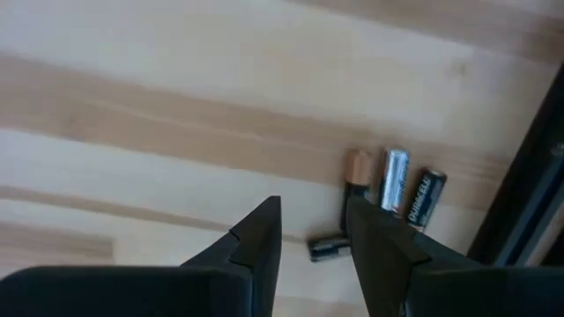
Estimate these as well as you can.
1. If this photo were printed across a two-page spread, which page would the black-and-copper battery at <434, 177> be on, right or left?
right
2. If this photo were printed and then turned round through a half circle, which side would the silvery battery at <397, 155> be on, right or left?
left
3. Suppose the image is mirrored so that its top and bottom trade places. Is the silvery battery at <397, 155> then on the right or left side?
right
